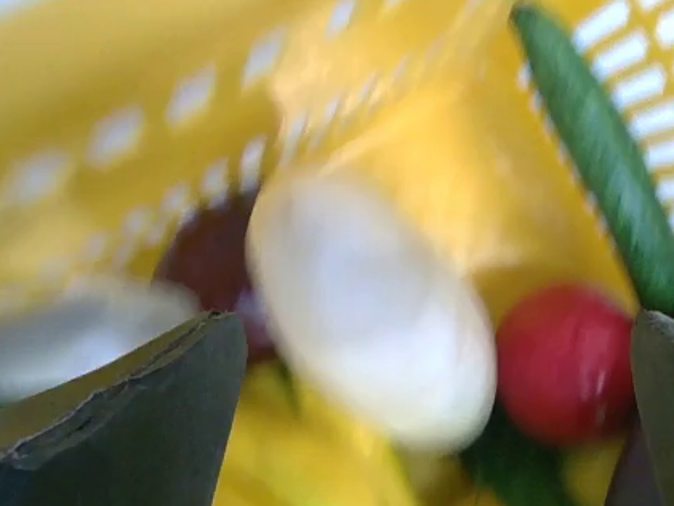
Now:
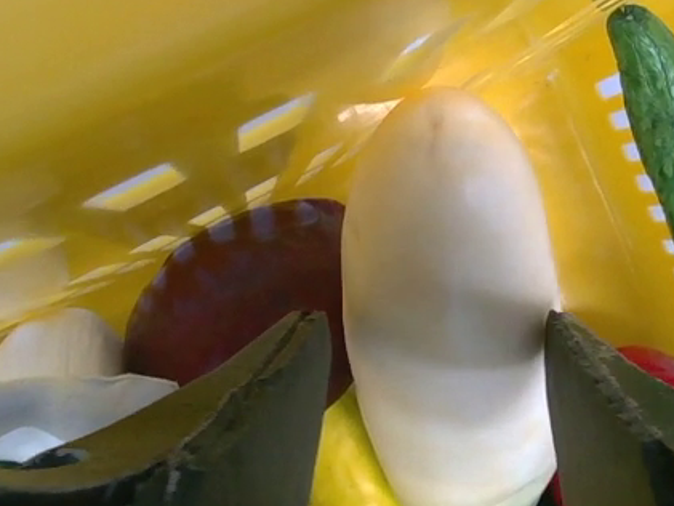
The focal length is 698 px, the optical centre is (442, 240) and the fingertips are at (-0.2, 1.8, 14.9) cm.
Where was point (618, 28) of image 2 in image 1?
[514, 19]
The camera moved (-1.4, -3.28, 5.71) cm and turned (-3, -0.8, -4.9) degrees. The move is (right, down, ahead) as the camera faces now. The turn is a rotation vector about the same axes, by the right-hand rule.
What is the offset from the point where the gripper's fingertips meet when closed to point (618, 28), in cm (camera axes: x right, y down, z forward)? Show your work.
In image 1: (514, 19)
Lens distortion: small
Corrected for the turn = (514, 19) rotated by (3, 0.8, 4.9) degrees = (546, -15)
Parallax in x = 546 - 618 = -72 px
Pixels from centre = 546 - 442 = 104 px
Depth = (focal length × move right - pixels from centre × move ahead) / parallax = (698 × (-1.4) - 104 × 5.71) / (-72) = (-977.2 - 593.84) / (-72) = -1571.04 / (-72) = 21.8 cm
Right of the camera = (x - centre x) × depth / focal length = (618 - 442) × 21.8 / 698 = 5.5 cm
Down from the camera = (y - centre y) × depth / focal length = (28 - 240) × 21.8 / 698 = -6.6 cm
From the fingertips = (right, down, depth) - fingertips = (5.5, -6.6, 21.8) - (-0.2, 1.8, 14.9) = (5.7, -8.4, 6.9) cm
Between the fingers? no
